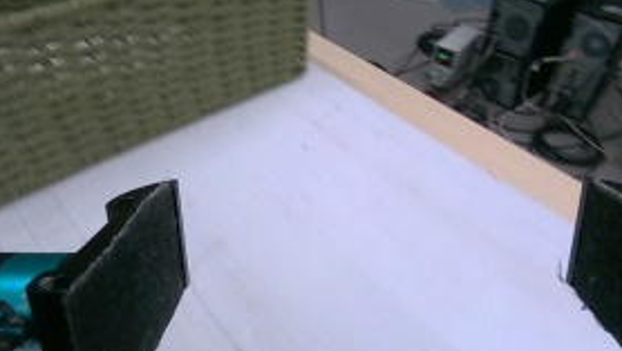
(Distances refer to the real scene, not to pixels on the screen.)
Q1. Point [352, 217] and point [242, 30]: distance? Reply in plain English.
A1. About 179 mm.

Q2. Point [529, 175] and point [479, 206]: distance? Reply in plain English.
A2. About 74 mm.

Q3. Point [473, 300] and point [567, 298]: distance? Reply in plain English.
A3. About 59 mm.

